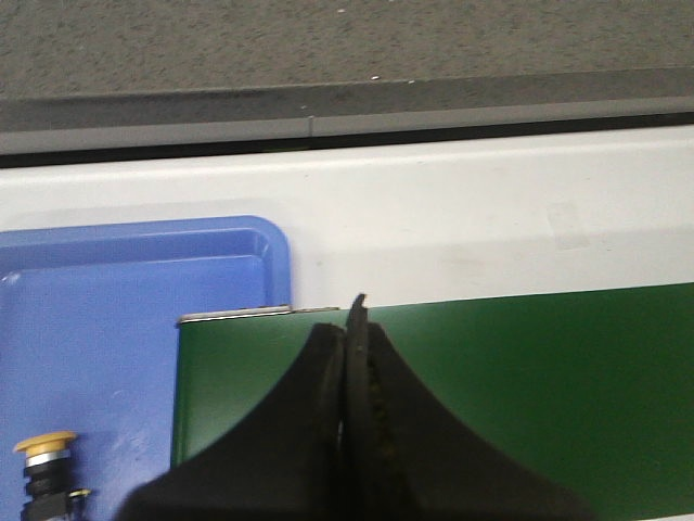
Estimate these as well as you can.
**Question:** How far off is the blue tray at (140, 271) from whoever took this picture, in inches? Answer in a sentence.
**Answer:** From where the picture was taken, the blue tray at (140, 271) is about 17.7 in away.

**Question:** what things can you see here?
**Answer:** a blue tray, a dark green panel or board, a white surface, a speckled grey-brown strip, a small black item with an orange-yellow top, and the dark gripper.

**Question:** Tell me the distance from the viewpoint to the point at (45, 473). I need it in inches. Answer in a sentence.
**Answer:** Relative to the camera, the point at (45, 473) sits at a depth of 14.0 in.

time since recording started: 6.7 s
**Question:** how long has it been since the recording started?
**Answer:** 6.7 seconds

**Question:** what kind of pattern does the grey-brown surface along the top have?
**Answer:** fine speckles

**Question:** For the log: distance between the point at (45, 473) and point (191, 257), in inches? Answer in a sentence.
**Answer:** A straight line from the point at (45, 473) to point (191, 257) would be 7.3 in long.

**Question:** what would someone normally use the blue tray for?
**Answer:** it's normally used for holding or carrying small items.

